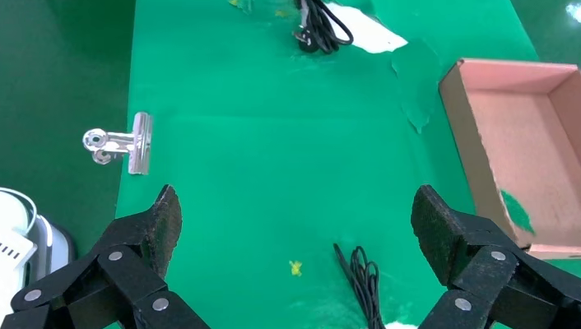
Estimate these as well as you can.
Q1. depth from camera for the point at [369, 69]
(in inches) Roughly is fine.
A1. It's about 19in away.

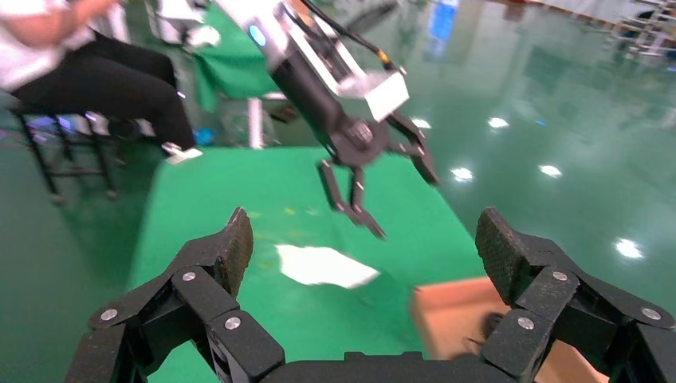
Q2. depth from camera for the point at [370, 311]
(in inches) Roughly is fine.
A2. It's about 21in away.

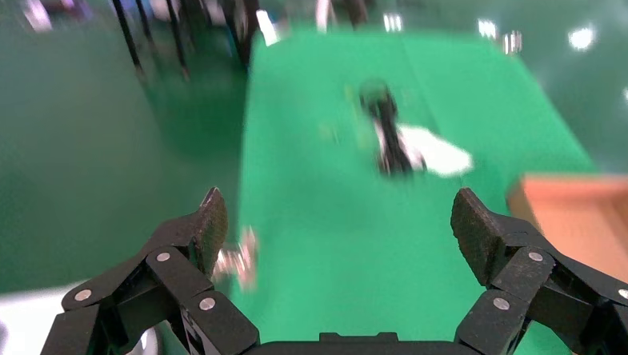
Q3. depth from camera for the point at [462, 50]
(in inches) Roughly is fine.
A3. It's about 30in away.

